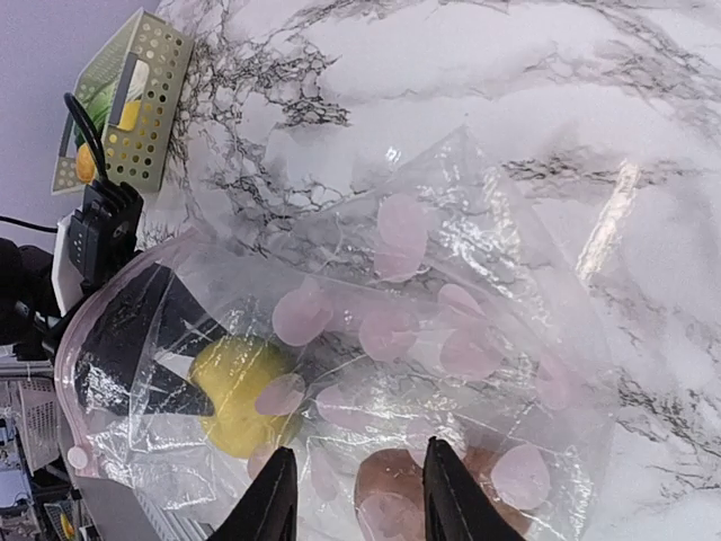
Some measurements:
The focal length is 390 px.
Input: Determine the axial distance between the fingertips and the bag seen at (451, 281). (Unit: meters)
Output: About 0.106 m.
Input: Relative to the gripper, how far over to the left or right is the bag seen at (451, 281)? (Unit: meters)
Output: Around 0.049 m right.
